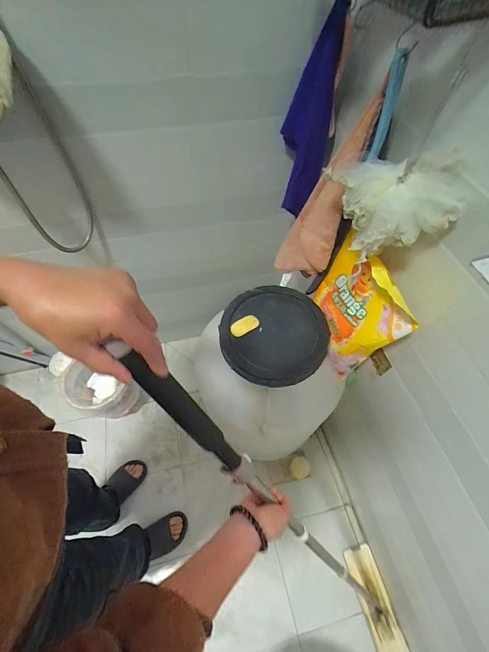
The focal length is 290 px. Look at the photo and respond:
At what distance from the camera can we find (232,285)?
3.880ft

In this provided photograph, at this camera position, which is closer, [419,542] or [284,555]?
[419,542]

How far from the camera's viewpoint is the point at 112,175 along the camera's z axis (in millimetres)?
739

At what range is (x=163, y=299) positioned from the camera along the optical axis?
45.21 inches

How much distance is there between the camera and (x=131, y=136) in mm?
678

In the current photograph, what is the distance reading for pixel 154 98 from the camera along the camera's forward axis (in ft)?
1.908

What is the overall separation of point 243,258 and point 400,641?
54.24 inches

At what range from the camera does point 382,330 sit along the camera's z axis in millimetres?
595

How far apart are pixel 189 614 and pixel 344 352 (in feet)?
1.822

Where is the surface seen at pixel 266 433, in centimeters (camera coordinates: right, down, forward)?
(6.0, 28.9, 77.8)

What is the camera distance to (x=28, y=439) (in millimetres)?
238

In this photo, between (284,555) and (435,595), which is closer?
(435,595)

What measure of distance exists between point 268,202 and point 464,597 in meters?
1.381

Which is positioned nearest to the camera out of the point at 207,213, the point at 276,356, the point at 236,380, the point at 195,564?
the point at 195,564

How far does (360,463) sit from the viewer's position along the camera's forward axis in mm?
1114

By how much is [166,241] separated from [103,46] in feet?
1.754

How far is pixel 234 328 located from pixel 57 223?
2.027 ft

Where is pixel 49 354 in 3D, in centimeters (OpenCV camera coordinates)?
(-87.7, 12.6, 130.4)

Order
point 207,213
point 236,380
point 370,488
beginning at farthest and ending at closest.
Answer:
point 370,488
point 207,213
point 236,380

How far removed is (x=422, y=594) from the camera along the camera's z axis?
0.948m

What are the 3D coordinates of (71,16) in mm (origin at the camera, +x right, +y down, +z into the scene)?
(-247, -441, 413)

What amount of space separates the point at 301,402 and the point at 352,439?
0.539 metres
